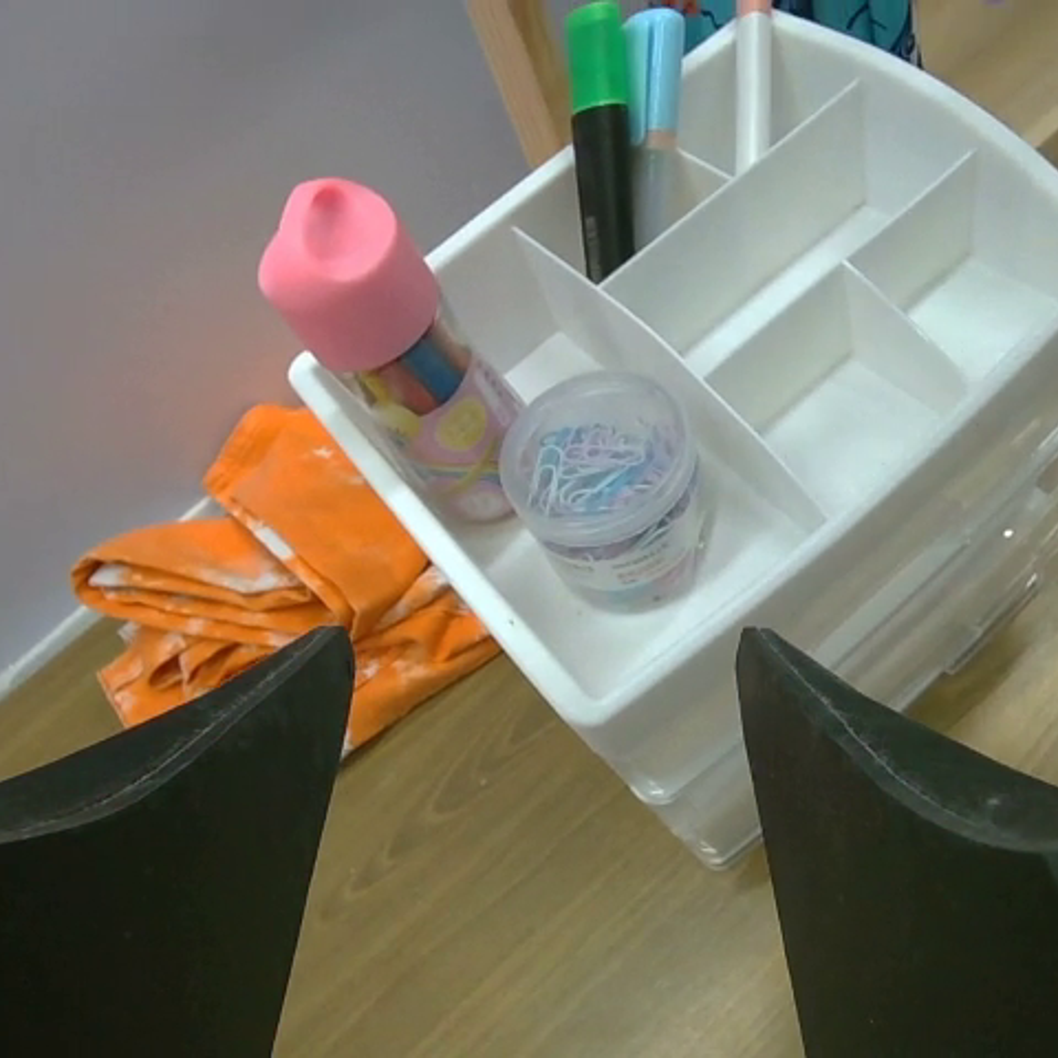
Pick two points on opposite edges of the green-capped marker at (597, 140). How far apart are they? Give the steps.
Real size ≈ 2.0 cm
Opposite edges: (574, 142), (629, 139)
Size in the image = √((629 − 574)² + (142 − 139)²) = 55 px
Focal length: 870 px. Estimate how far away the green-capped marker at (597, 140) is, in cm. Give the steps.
Distance from the camera = focal length × real size ÷ size in the image = 870 × 2.0 ÷ 55 = 31.6 cm
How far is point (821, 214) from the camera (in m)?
0.328
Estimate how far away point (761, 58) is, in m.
0.327
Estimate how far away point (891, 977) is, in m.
0.082
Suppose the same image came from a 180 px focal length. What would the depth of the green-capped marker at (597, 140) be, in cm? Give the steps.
Distance from the camera = focal length × real size ÷ size in the image = 180 × 2.0 ÷ 55 = 6.5 cm
